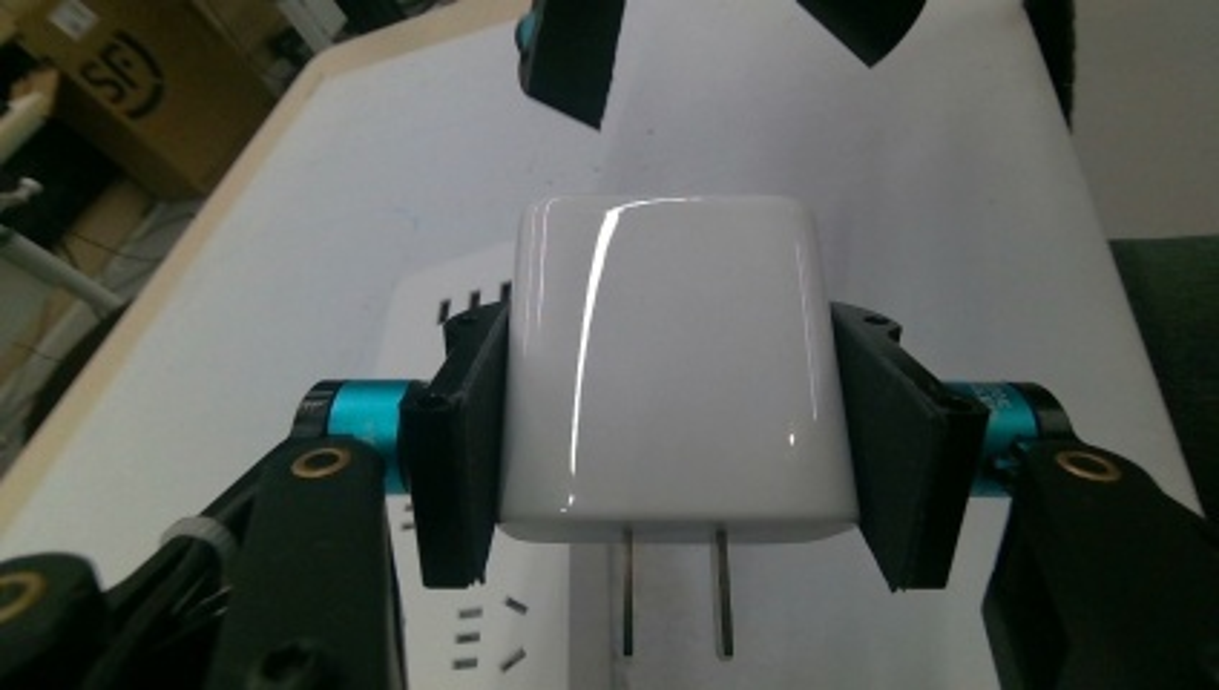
How wide does the hand have to open to take the charger? No need to be exact. Answer: Around 48 mm, I'd say.
Please report the distance between the lens and the strip. No need to be exact. Answer: 167 mm or so.
What's the z-distance of the charger from the camera? No need to be exact. Answer: Approximately 92 mm.
